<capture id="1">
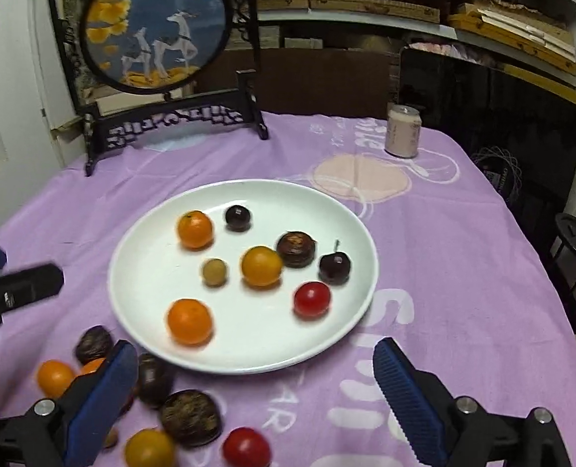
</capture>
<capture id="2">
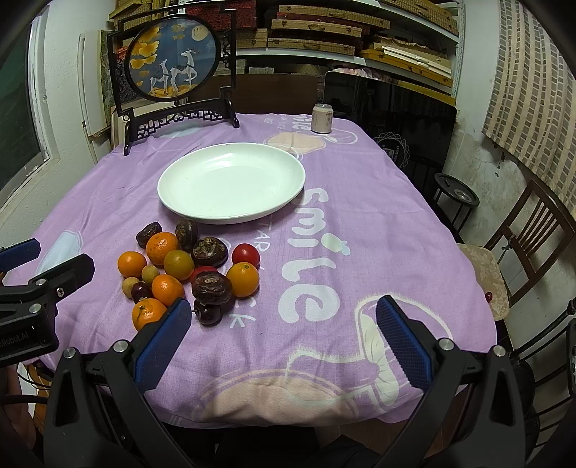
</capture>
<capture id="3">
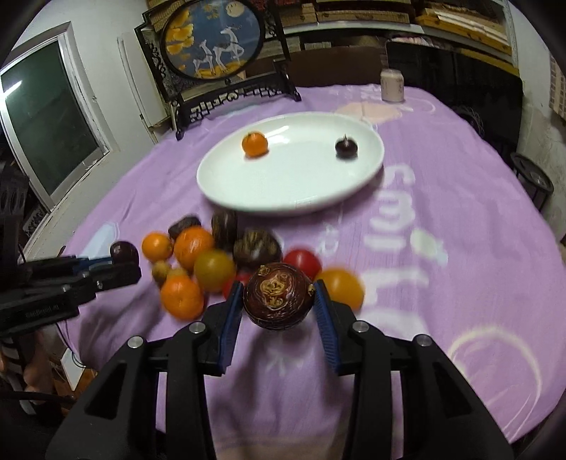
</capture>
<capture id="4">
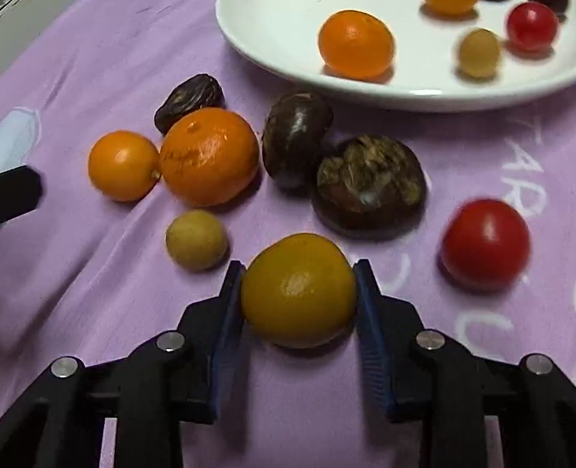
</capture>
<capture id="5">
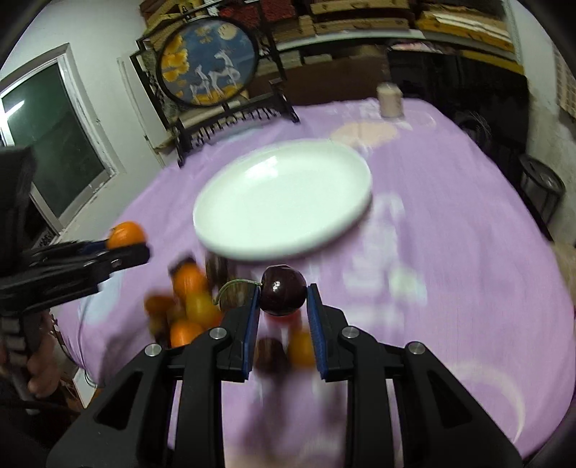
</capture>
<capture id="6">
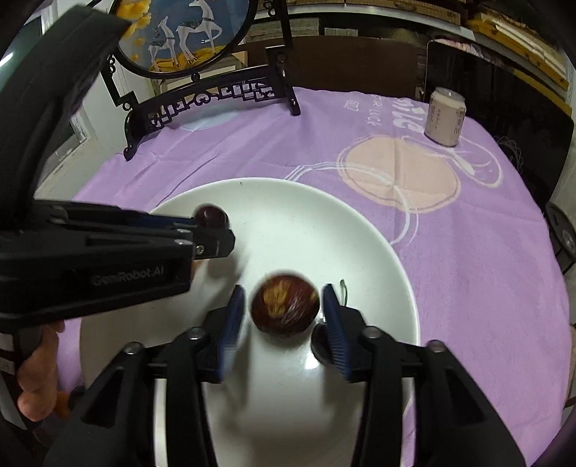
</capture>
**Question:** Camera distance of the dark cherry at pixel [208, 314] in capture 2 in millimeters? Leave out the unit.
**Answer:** 194

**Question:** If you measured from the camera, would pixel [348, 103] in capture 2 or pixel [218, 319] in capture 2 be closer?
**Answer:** pixel [218, 319] in capture 2

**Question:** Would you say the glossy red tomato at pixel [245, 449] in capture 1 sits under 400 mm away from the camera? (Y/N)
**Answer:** Y.

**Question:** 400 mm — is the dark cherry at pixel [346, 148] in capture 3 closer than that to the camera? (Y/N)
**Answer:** Y.

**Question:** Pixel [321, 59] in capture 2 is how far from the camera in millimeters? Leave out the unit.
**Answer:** 1071

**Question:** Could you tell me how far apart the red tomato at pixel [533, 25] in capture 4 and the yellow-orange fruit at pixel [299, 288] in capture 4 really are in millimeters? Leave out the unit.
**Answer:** 173

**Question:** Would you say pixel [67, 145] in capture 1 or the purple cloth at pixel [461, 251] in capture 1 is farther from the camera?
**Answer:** pixel [67, 145] in capture 1

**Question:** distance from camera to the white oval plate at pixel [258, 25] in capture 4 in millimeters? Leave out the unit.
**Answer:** 205

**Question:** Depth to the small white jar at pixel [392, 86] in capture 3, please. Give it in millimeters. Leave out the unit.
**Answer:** 410

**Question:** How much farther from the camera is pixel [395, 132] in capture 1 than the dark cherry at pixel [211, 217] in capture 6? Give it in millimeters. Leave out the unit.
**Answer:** 374

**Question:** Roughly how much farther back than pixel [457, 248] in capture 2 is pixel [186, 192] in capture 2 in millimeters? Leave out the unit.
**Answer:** 75

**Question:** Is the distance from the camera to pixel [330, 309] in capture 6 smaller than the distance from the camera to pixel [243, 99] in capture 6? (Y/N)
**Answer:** Y.

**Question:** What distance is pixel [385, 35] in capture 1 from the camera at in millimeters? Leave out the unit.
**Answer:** 1064

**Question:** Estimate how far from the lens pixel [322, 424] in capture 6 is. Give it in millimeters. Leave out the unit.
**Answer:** 99

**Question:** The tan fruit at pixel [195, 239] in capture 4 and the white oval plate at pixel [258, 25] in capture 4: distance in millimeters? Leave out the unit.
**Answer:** 148

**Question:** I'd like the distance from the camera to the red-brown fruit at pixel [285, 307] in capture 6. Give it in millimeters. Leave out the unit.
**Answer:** 107

